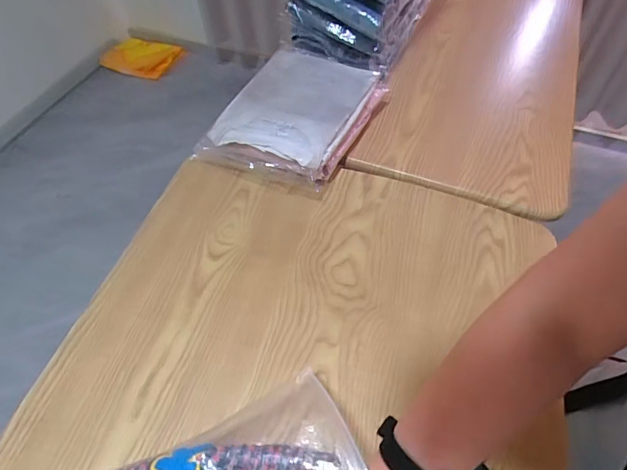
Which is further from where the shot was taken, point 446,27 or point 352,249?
point 446,27

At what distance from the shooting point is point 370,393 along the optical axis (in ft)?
1.55

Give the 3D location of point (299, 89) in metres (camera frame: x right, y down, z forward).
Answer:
(-0.024, -0.243, 0.696)

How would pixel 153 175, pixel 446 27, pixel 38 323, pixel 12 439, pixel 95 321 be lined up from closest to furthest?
pixel 12 439 < pixel 95 321 < pixel 446 27 < pixel 38 323 < pixel 153 175

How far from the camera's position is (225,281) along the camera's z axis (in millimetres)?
566

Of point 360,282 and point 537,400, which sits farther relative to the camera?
point 360,282

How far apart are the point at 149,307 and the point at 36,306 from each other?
42.06 inches

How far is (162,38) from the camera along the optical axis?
2.08 meters

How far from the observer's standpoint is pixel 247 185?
0.66 metres

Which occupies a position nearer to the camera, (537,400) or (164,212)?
(537,400)

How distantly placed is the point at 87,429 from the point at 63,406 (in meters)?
0.04

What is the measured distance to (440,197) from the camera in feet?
2.15

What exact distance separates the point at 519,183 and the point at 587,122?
4.569 feet

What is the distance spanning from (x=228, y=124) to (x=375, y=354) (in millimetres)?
416

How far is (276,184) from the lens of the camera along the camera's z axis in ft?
2.17

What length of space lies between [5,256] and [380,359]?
4.910 feet

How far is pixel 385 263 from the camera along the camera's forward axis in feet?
1.87

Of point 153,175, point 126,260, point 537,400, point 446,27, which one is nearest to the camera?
point 537,400

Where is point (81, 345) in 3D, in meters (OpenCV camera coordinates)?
(-0.288, 0.138, 0.515)

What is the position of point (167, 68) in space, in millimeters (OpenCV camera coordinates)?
(-732, -837, 2079)

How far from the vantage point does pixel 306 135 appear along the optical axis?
2.080 feet

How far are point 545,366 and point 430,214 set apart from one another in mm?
357

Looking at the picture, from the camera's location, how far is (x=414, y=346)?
50.5 centimetres
